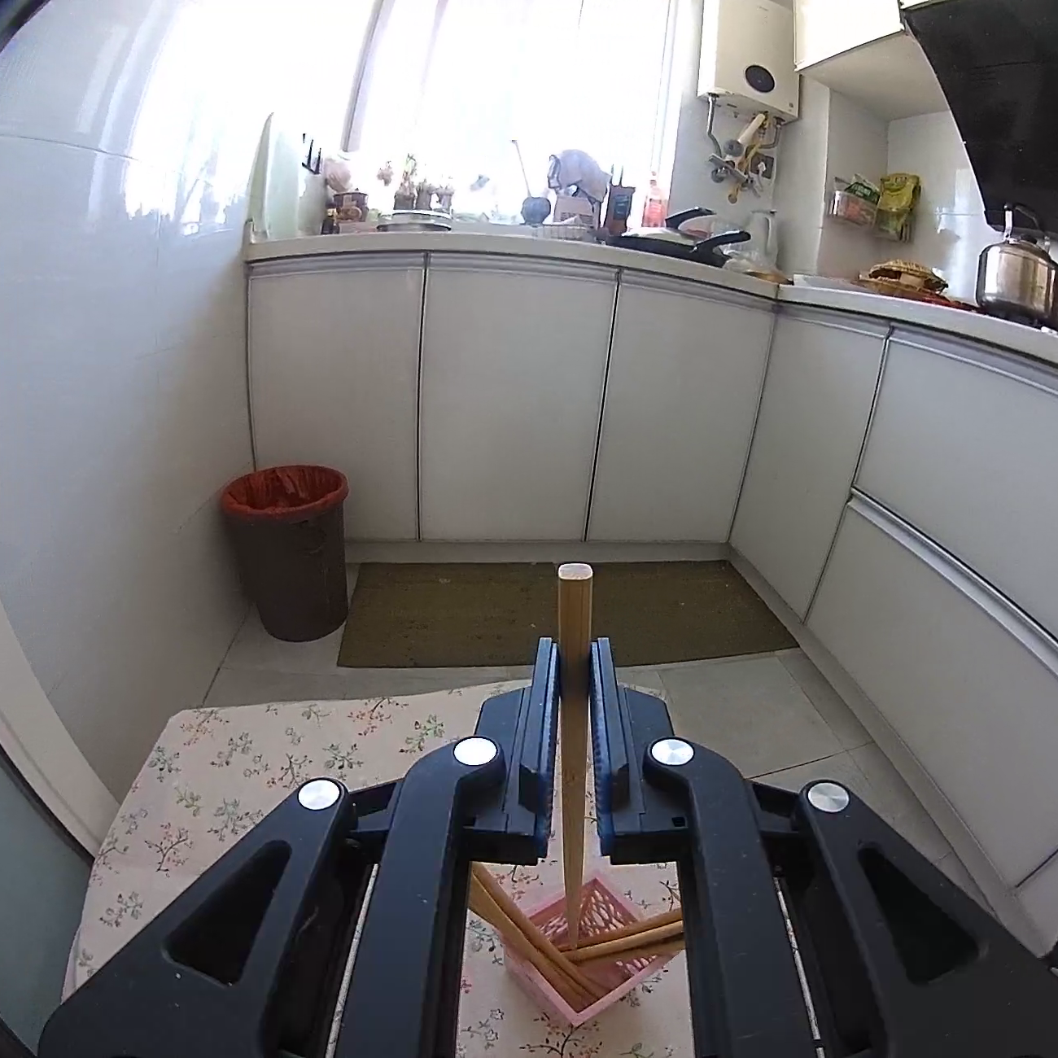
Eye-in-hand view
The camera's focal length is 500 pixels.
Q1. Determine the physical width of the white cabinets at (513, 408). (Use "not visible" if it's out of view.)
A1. 38.6 centimetres

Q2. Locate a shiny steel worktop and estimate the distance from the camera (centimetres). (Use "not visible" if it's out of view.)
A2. not visible

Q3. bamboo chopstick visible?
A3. yep

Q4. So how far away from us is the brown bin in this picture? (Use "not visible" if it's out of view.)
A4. 79.0 centimetres

